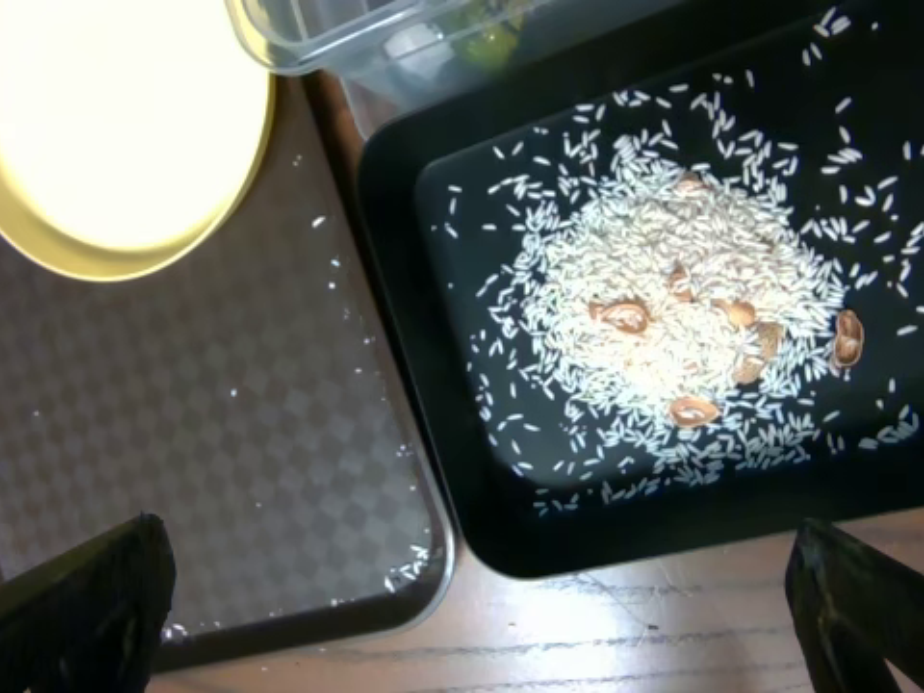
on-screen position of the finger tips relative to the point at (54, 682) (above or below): Above.
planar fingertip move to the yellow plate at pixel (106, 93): Left: 18.4 centimetres / up: 5.7 centimetres.
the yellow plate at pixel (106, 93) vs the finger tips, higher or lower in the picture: Higher.
